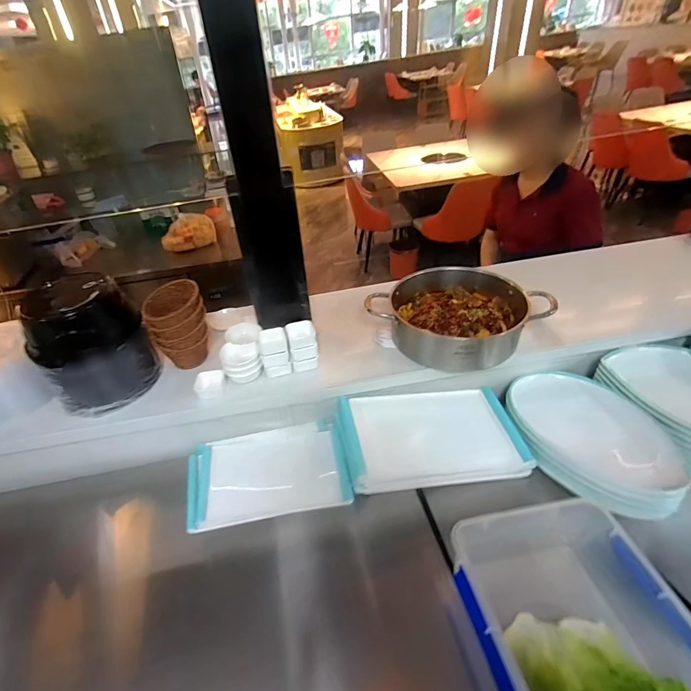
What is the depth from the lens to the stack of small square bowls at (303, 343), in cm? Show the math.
Edges: (298, 321), (308, 371)
Physical span across the line of sight ≈ 11.0 cm
Span in the image = √((308 - 298)² + (371 - 321)²) = 51 px
Focal length ≈ 390 px
Distance from the camera = focal length · physical span / span in the image = 390 · 11.0 / 51 = 84.1 cm
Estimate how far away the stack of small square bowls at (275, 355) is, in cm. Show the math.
Edges: (270, 328), (279, 376)
Physical span across the line of sight ≈ 10.8 cm
Span in the image = √((279 - 270)² + (376 - 328)²) = 49 px
Distance from the camera = focal length · physical span / span in the image = 390 · 10.8 / 49 = 86.0 cm
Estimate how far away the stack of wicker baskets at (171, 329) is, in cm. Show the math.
Edges: (182, 278), (182, 369)
Physical span across the line of sight ≈ 21.0 cm
Span in the image = 369 - 278 = 91 px
Distance from the camera = focal length · physical span / span in the image = 390 · 21.0 / 91 = 90.0 cm
